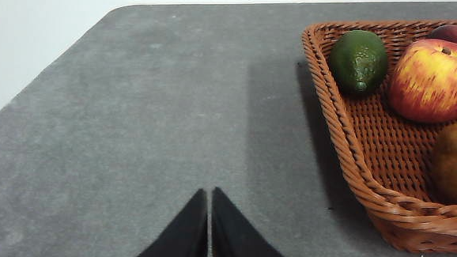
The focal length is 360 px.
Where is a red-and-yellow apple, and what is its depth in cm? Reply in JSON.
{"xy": [422, 90], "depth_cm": 30.0}
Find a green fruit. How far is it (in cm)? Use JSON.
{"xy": [357, 58], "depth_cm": 35.0}
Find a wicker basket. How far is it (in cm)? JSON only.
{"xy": [383, 149], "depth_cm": 30.4}
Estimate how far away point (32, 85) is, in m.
0.447
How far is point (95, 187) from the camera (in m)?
0.293
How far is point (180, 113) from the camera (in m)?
0.382
